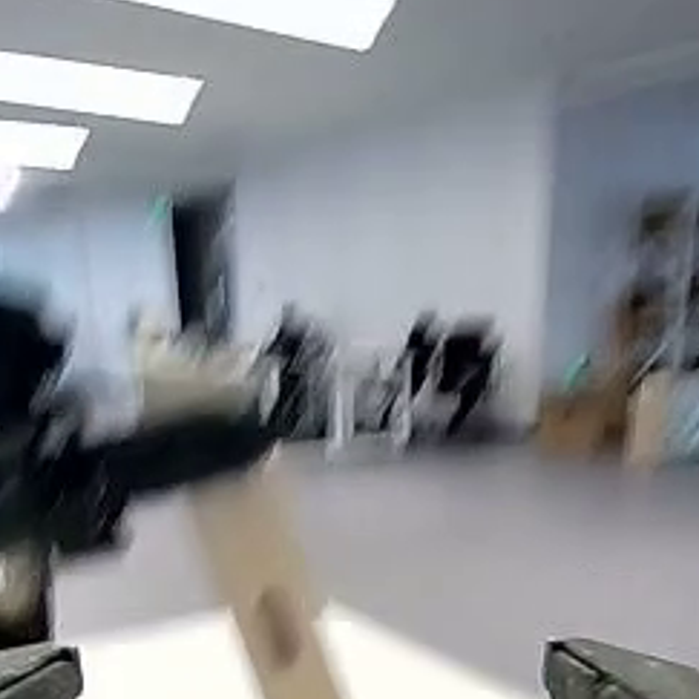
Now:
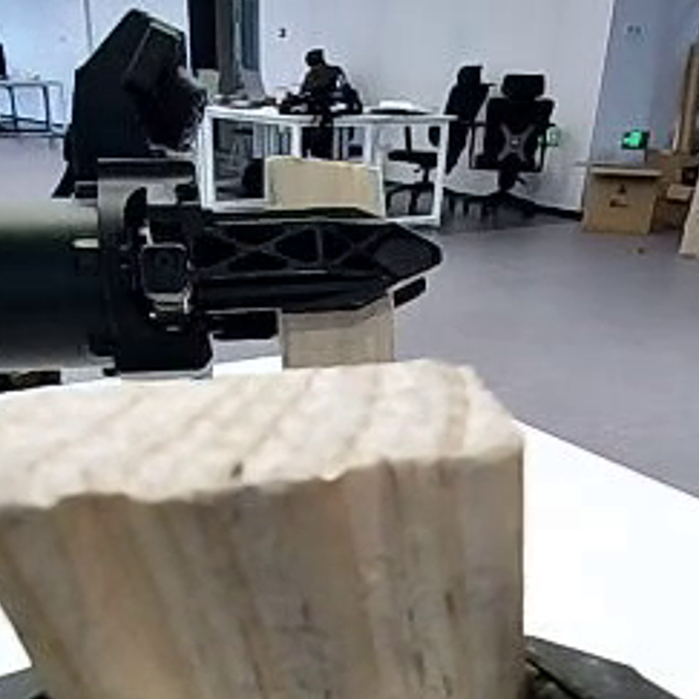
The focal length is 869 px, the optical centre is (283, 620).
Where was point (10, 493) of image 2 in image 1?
moved
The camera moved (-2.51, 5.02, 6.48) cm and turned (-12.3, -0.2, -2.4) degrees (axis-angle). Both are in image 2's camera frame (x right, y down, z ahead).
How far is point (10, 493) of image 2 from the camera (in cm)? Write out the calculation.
Same point in image 1: it moved, so can't triangulate
Estimated depth ≈ 6.9 cm
